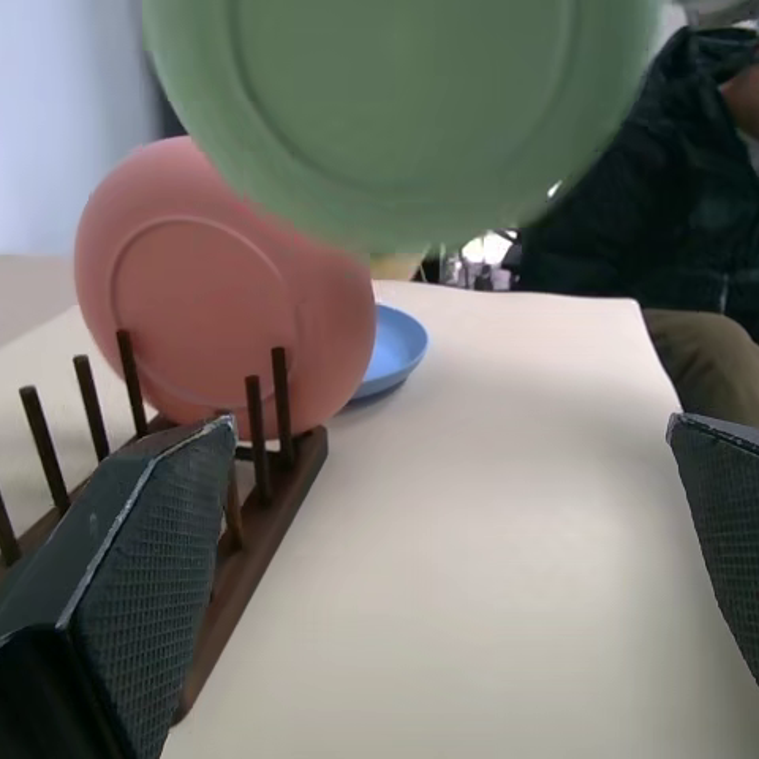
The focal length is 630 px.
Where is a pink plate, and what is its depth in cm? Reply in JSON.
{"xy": [211, 283], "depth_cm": 34.4}
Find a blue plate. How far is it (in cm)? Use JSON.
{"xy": [400, 343], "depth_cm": 55.9}
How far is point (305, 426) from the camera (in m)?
0.388
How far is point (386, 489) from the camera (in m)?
0.379
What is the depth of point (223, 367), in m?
0.369
